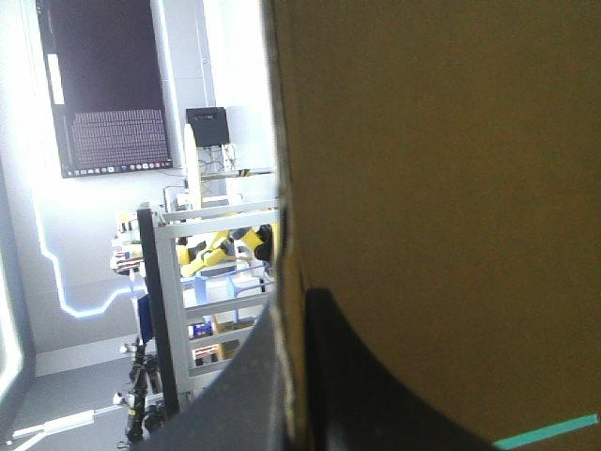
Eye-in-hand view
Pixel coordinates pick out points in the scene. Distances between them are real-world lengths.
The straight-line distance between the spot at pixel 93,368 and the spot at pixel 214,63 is 422 cm.
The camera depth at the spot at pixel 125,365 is 584 cm.
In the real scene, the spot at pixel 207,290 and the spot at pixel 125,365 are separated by 184 cm, point to point.
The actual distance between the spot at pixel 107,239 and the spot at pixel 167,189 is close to 100 cm.
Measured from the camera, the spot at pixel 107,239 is 610 cm away.
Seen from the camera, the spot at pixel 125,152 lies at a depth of 606 cm.
